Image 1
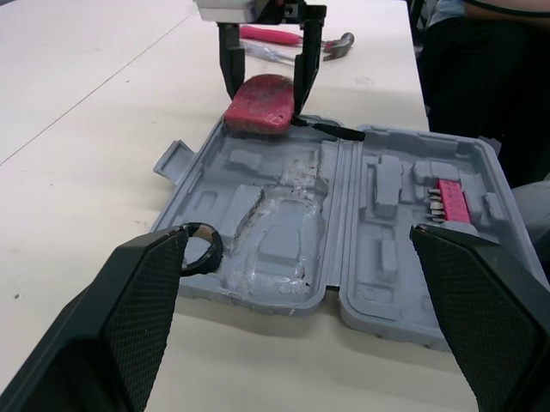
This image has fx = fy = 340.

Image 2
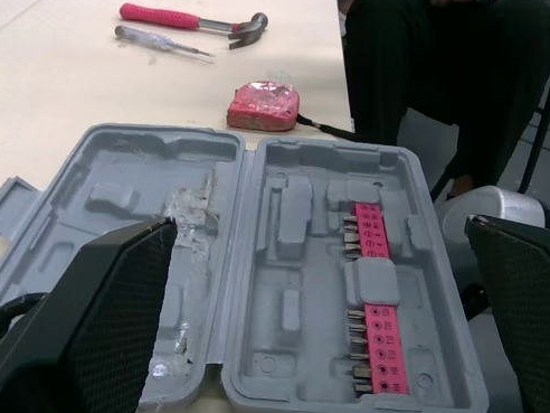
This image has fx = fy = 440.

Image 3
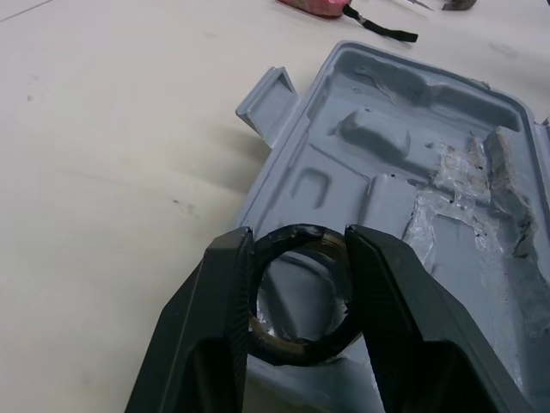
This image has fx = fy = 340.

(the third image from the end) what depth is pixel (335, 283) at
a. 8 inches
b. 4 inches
a. 8 inches
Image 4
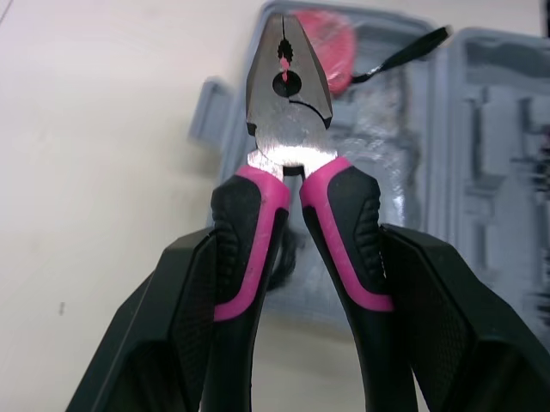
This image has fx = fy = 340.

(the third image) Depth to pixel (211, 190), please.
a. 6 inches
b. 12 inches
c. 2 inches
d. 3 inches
a. 6 inches
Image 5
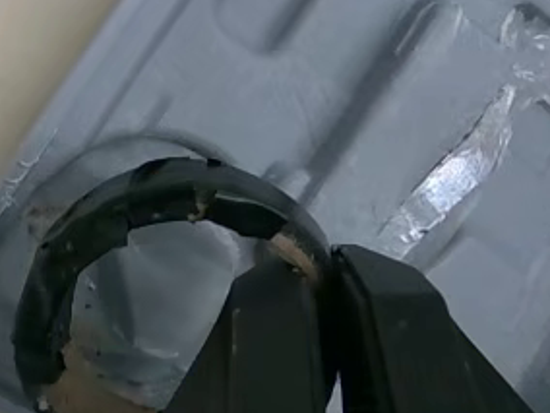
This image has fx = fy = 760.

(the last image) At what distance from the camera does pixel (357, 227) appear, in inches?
6 inches
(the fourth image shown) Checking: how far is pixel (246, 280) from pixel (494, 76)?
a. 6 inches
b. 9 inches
b. 9 inches
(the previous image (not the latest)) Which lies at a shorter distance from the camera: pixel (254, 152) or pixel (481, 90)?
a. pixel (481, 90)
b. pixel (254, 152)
b. pixel (254, 152)
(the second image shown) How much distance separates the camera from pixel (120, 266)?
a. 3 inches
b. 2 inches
a. 3 inches
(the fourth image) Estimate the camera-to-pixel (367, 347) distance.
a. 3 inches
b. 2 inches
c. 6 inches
a. 3 inches
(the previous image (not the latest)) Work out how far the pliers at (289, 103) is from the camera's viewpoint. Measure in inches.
4 inches
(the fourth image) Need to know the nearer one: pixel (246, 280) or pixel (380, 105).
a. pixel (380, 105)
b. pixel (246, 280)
b. pixel (246, 280)
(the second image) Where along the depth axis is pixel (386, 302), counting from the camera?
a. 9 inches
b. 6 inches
a. 9 inches
